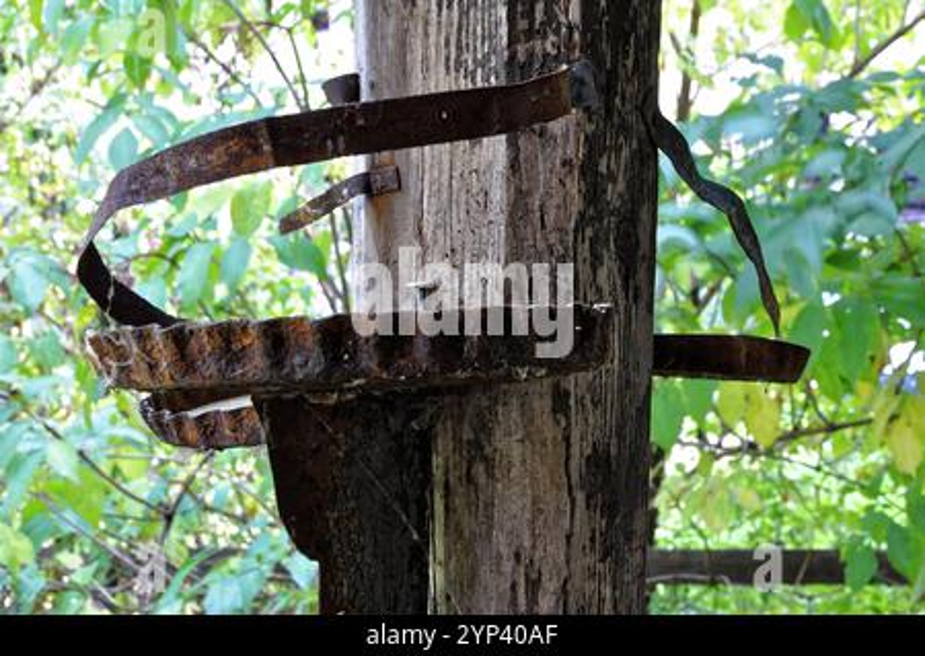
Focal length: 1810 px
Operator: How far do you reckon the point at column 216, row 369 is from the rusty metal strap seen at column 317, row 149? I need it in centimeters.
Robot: 12.9 centimetres
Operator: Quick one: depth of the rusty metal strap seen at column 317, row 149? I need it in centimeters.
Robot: 91.8 centimetres
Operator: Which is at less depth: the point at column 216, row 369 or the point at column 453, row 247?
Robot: the point at column 216, row 369
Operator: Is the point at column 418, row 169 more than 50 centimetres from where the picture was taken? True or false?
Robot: true
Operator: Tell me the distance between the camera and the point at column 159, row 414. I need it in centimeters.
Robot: 103.7 centimetres
